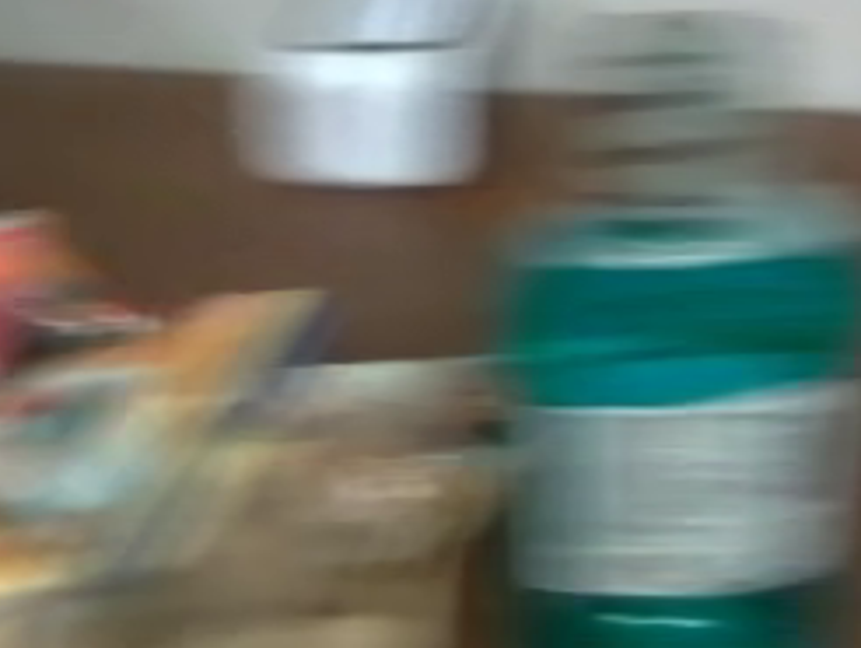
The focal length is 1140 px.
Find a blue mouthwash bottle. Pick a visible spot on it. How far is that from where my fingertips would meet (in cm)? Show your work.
Where the fingertips would meet: at (338, 615), depth ≈ 9.5 cm
Blue mouthwash bottle: at (687, 285), depth ≈ 23.4 cm
Forward = object depth - fingertip depth = 23.4 - 9.5 = 13.9 cm
Right of the fingertips ≈ 7.2 cm
Down from the fingertips ≈ -1.7 cm
Total distance = √(forward² + right² + down²) = √(13.9² + 7.2² + (-1.7)²) = 15.7 cm
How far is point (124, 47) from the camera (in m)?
0.780
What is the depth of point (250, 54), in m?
0.738
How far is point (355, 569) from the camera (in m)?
0.299
